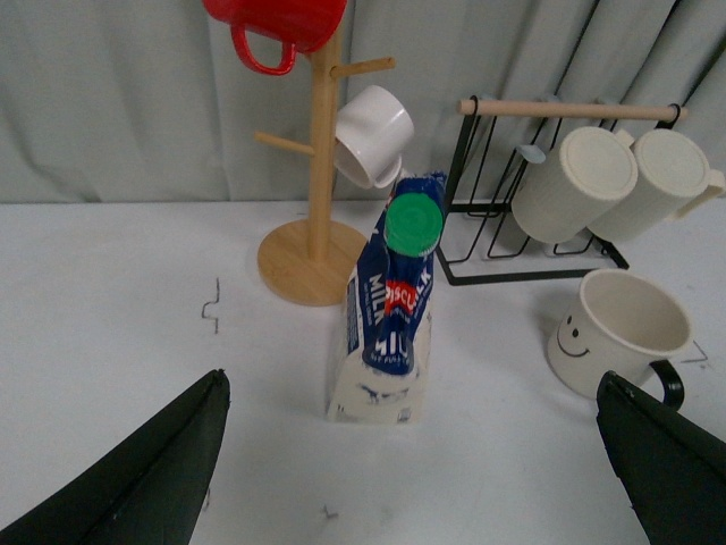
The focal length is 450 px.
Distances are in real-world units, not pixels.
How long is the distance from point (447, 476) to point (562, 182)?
0.26 meters

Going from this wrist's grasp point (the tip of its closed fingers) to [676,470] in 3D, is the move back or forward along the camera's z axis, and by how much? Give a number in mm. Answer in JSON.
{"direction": "back", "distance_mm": 24}

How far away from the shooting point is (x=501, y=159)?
52.8 centimetres

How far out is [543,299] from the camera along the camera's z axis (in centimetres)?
49.1

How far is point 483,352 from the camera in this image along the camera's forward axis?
0.43 m

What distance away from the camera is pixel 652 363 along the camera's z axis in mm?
349

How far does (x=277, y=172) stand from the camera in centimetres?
51.2

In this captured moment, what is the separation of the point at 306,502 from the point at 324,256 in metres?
0.24

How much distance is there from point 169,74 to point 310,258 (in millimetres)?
213

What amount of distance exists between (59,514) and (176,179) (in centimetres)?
49.5

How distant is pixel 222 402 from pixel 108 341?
358mm

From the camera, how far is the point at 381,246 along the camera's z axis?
0.32 meters

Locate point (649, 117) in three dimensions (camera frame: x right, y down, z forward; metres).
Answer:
(0.286, -0.162, 0.448)

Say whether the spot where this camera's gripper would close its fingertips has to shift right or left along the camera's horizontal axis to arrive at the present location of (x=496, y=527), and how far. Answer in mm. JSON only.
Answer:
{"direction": "right", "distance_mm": 88}

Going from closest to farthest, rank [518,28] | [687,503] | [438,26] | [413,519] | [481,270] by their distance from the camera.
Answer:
[687,503]
[413,519]
[438,26]
[518,28]
[481,270]

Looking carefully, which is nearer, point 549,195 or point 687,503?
point 687,503

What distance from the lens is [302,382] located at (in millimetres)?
389

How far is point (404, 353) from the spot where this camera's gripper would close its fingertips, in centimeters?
16.9

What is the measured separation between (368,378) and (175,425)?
0.22 m

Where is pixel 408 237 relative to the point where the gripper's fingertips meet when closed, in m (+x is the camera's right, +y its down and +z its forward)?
(0.015, -0.043, 0.132)

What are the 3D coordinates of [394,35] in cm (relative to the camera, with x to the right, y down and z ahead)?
(2.8, -21.8, 40.2)

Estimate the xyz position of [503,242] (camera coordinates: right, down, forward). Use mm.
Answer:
(166, -44, 538)

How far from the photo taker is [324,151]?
38.0 cm

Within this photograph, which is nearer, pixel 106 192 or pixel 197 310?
pixel 197 310

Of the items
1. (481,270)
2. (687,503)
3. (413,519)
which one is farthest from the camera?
(481,270)

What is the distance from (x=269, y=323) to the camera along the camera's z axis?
16.87 inches

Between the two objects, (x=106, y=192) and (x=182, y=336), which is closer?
(x=182, y=336)
